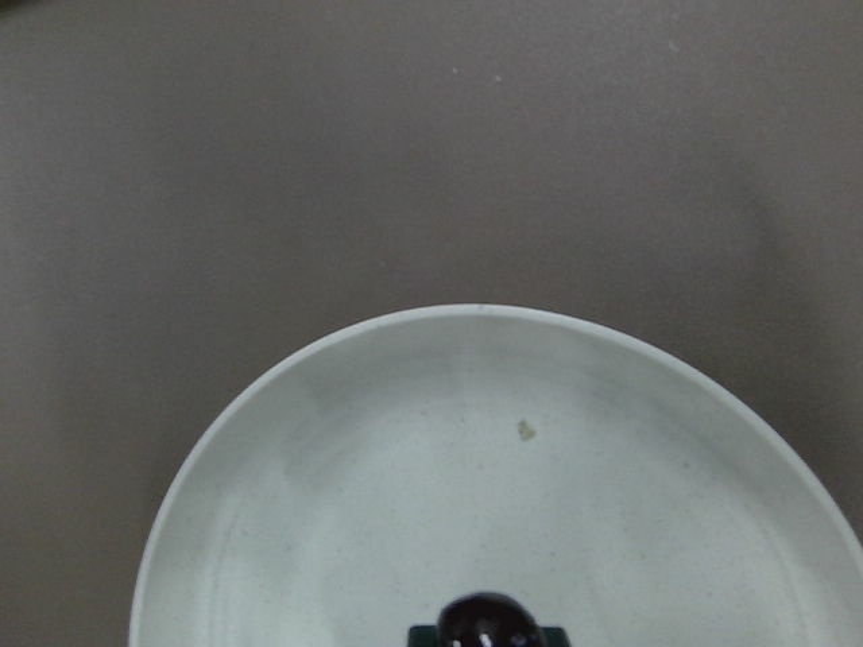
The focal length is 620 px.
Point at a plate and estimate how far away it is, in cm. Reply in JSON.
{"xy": [436, 454], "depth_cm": 18.8}
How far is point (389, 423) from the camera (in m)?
0.190
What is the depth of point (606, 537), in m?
0.176
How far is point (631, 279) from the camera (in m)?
0.184
